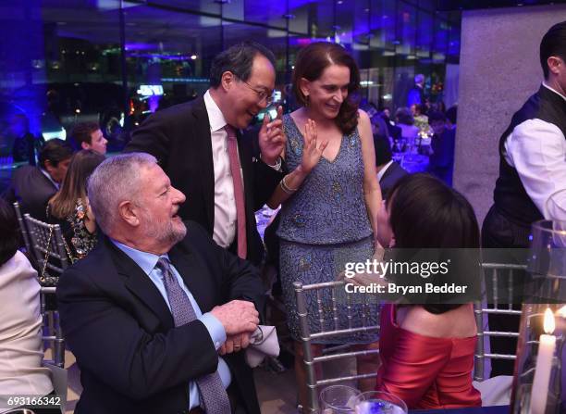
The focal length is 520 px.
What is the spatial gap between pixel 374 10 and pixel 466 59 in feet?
32.4

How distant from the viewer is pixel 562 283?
0.83 metres

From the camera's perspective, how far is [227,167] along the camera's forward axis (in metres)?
2.18

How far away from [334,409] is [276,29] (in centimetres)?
957

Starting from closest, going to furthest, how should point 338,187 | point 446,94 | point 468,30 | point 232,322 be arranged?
1. point 232,322
2. point 338,187
3. point 468,30
4. point 446,94

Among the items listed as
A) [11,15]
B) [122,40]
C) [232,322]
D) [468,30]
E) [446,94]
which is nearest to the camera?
[232,322]

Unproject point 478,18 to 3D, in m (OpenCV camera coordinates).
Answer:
(1.33, -1.27, 3.53)

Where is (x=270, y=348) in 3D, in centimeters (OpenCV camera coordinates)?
(-4, 45, 165)

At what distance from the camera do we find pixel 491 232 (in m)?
2.15

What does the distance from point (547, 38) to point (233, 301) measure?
1.49 meters

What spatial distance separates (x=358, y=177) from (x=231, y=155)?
0.55 metres

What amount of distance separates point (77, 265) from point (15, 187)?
9.25ft

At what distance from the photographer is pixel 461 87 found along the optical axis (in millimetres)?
3695

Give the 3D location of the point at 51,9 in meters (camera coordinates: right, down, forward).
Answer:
(-2.57, -2.18, 5.76)

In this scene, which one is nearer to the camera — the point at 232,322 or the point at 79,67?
the point at 232,322

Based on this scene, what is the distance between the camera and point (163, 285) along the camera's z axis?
5.16 ft

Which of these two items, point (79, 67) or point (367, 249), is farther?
point (79, 67)

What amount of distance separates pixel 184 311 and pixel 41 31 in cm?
527

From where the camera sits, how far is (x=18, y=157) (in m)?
5.74

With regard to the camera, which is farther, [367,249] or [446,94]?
[446,94]

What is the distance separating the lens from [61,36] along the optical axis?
5852mm

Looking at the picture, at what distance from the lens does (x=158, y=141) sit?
82.4 inches

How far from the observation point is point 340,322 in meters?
2.29
